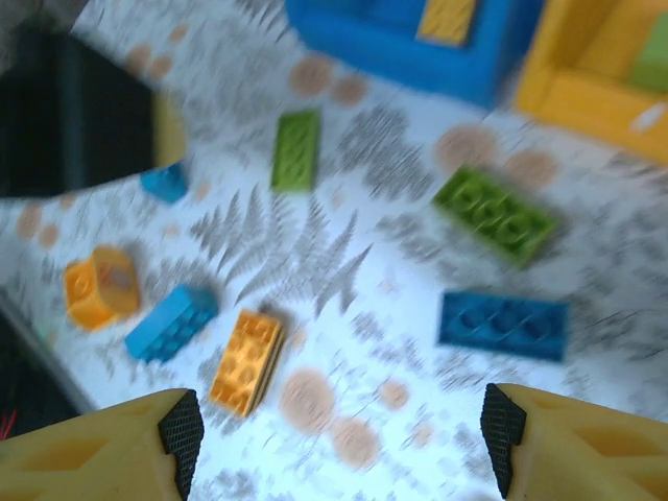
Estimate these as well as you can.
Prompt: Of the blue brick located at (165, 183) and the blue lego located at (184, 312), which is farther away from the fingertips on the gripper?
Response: The blue brick

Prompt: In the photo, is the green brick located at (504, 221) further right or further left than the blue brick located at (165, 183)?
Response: Right

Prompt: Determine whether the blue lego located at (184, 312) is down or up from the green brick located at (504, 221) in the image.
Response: Down

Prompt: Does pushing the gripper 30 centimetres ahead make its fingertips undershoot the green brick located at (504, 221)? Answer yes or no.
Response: No

